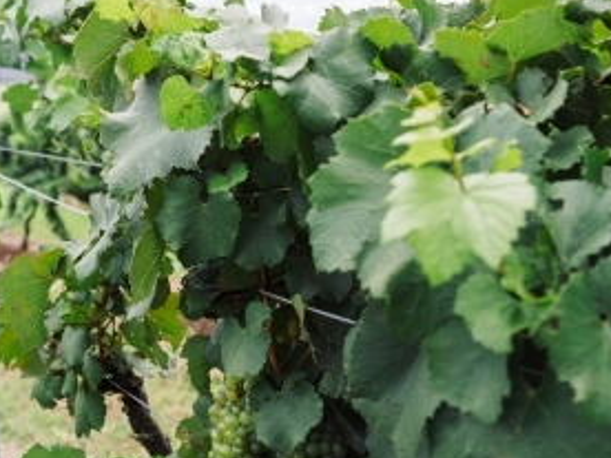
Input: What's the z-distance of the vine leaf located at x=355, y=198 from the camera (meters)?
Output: 1.289 m.
